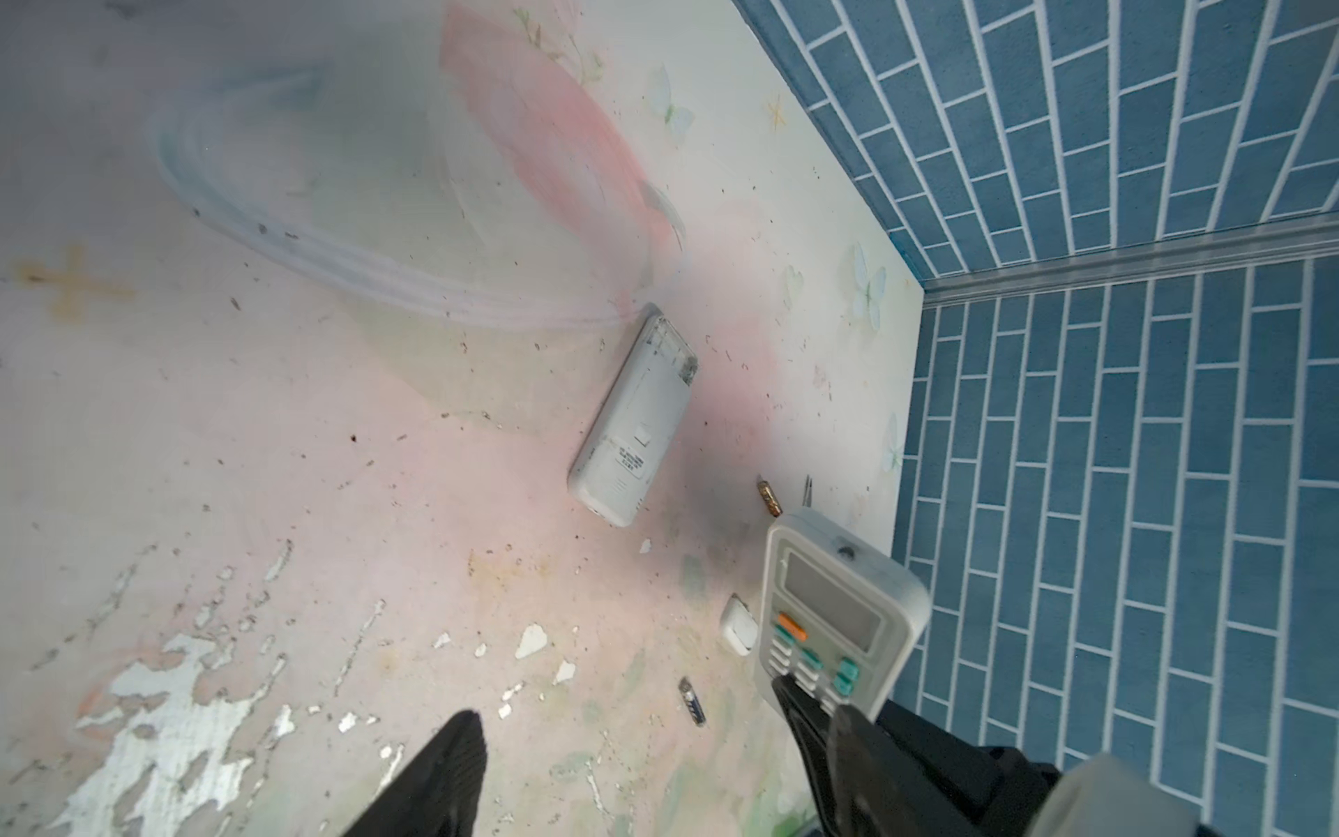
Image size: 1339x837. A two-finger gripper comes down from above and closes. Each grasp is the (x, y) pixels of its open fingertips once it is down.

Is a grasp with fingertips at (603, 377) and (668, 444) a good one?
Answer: Yes

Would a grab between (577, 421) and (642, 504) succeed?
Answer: Yes

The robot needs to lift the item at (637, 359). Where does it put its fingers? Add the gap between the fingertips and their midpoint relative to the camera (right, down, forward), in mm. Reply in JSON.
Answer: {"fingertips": [[594, 375], [658, 478]], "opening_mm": 88, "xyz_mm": [-16, -16, 319]}

